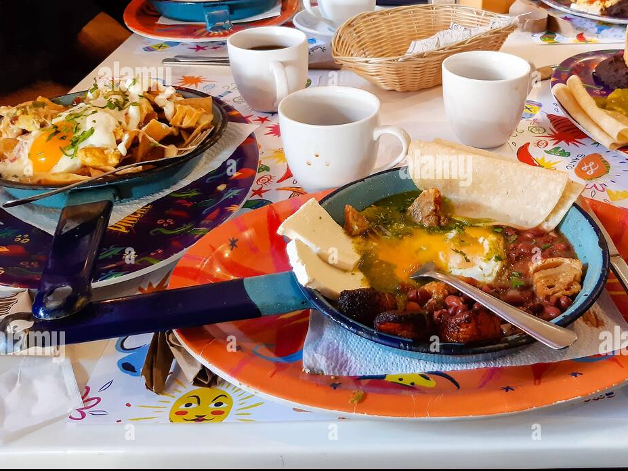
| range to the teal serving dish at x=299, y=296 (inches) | 18.6 |
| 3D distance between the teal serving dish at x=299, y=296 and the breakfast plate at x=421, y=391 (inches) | 3.4 |
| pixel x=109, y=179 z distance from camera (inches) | 21.7 |
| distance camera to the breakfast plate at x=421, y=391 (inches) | 17.5 |
